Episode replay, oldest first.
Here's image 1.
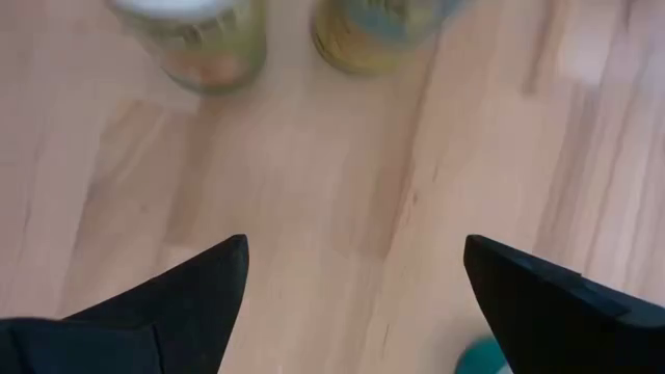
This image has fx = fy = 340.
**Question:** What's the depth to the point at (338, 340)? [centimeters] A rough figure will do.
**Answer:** 22 cm.

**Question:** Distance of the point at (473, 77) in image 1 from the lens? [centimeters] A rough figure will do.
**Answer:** 24 cm.

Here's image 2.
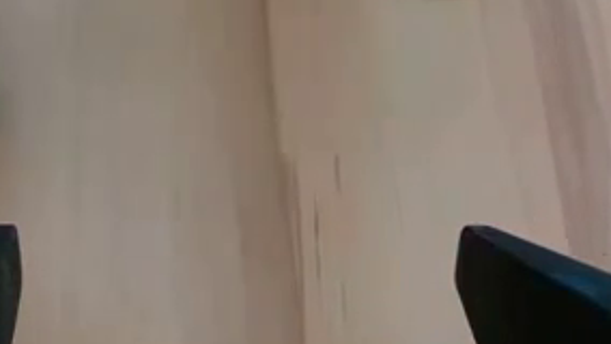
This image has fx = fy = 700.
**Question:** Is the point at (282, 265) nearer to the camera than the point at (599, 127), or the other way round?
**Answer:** The point at (282, 265).

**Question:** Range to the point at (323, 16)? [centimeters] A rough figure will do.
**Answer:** 29 cm.

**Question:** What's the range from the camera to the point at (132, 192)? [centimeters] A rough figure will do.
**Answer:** 25 cm.

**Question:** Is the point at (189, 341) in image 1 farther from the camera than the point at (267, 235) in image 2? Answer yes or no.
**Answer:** No.

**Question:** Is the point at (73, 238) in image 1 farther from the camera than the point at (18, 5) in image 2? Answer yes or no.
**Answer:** No.

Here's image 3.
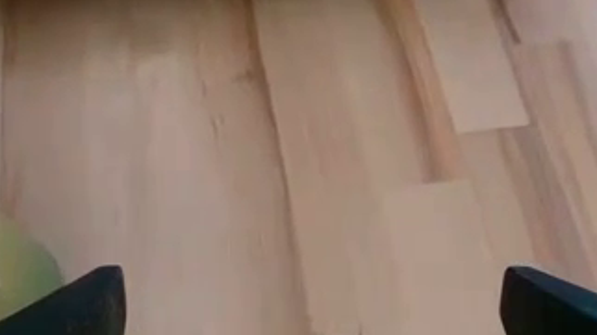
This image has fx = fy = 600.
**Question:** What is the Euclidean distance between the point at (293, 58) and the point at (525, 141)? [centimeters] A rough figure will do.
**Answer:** 13 cm.

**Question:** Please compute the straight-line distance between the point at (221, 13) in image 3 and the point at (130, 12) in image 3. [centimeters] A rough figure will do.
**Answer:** 5 cm.

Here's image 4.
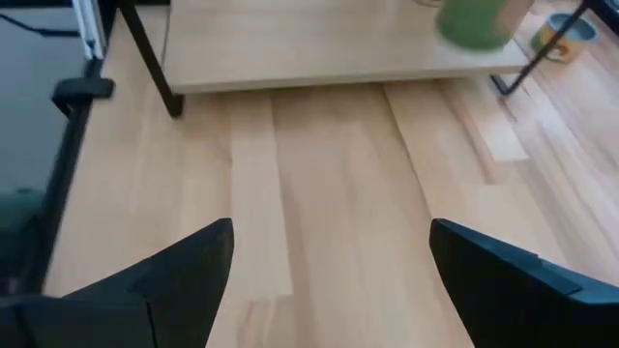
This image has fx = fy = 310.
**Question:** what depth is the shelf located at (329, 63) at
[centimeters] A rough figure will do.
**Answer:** 34 cm.

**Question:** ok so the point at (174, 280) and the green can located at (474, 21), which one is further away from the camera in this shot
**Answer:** The green can located at (474, 21).

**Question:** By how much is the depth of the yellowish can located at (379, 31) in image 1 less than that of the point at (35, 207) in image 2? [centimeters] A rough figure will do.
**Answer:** 8 cm.

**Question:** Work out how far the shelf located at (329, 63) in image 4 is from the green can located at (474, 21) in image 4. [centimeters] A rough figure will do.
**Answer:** 15 cm.

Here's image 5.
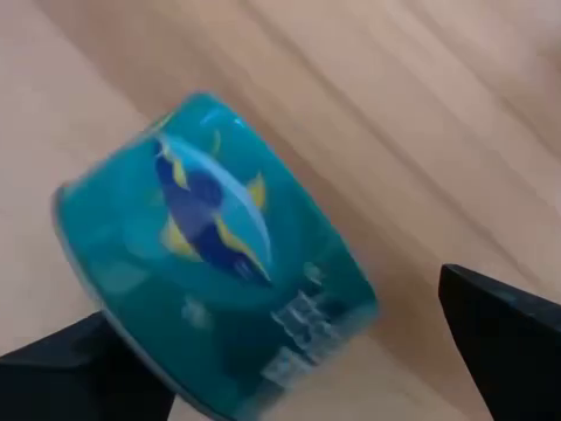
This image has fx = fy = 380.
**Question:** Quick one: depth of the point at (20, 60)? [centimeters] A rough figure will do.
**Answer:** 13 cm.

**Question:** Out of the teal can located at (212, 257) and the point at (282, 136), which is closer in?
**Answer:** The teal can located at (212, 257).

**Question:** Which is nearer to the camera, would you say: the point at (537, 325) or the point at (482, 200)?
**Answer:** The point at (537, 325).

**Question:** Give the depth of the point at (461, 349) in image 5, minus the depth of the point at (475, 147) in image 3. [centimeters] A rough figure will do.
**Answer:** -22 cm.

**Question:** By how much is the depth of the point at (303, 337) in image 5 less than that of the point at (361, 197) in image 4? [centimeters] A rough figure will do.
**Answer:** 24 cm.

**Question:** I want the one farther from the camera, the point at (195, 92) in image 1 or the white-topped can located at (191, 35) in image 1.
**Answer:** The point at (195, 92) in image 1.

